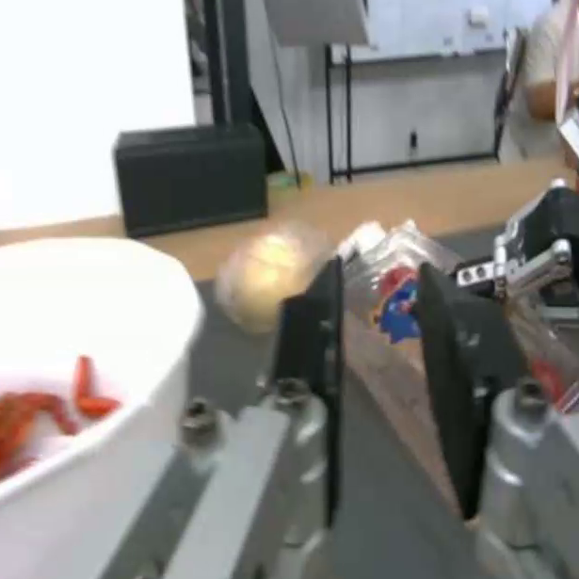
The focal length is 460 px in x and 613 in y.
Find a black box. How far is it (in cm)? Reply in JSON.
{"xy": [184, 178], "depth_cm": 63.2}
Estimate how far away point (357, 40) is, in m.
1.827
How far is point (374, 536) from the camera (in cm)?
26.0
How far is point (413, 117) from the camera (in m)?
3.372
